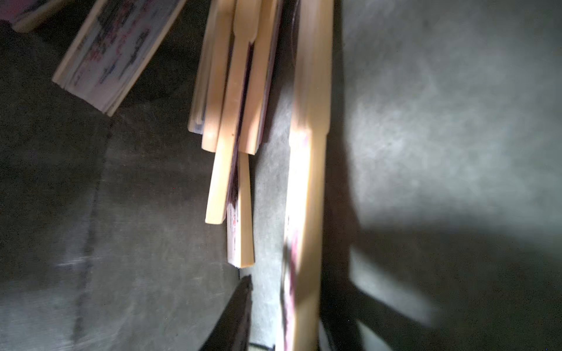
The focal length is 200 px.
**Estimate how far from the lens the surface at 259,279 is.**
roughly 12.6 cm

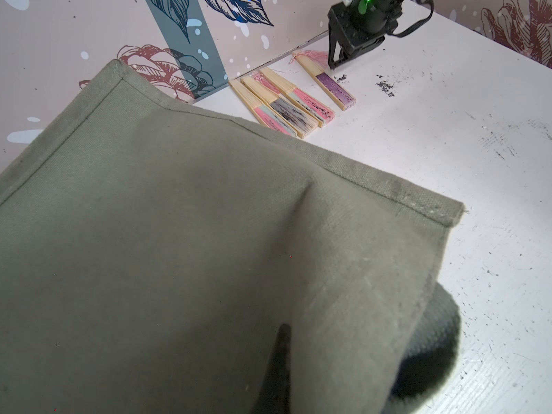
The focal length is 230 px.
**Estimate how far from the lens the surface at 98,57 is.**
roughly 40.7 cm

